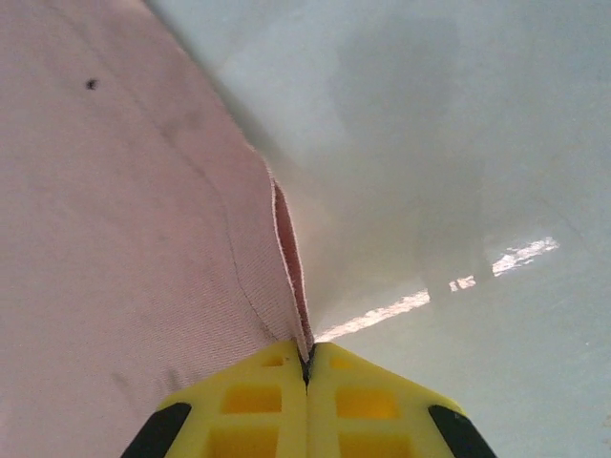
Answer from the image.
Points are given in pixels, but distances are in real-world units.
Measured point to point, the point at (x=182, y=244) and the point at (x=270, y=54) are 6.3 cm apart.
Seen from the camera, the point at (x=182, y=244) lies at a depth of 12.1 cm.
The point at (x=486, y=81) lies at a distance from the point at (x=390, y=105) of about 2.2 cm.
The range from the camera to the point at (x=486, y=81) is 8.7 cm.
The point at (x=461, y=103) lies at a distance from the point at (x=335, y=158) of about 3.3 cm.
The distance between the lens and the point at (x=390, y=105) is 9.3 cm.
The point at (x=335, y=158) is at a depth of 10.1 cm.
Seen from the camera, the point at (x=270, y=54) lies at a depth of 9.4 cm.
